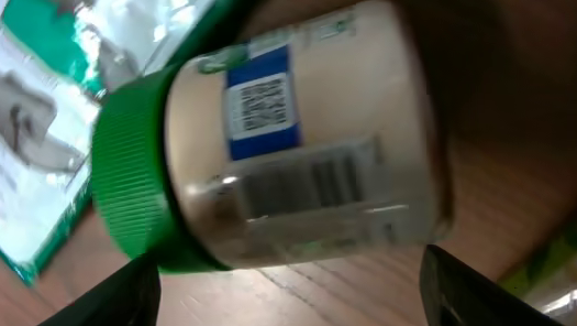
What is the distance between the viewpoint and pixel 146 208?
3.38 inches

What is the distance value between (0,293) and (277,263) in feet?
0.667

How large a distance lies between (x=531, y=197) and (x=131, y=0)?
15.2 centimetres

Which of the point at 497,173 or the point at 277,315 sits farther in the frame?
the point at 277,315

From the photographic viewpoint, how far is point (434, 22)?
4.76 inches

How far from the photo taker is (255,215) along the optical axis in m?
0.081

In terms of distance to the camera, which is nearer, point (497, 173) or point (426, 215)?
point (426, 215)

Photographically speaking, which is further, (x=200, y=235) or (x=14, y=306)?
(x=14, y=306)

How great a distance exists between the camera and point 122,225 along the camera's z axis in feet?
0.297

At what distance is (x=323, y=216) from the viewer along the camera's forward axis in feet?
0.258

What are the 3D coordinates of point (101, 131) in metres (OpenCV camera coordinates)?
(-0.048, -0.008, 0.091)

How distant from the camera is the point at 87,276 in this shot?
0.186 m

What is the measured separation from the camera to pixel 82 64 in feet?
0.398

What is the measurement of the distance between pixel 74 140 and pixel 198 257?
0.274ft

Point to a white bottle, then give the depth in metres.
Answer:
(297, 142), 0.075 metres

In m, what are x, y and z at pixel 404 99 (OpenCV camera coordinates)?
(0.023, -0.013, 0.071)

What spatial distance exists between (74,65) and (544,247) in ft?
0.592

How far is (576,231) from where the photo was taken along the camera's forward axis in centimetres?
12.3
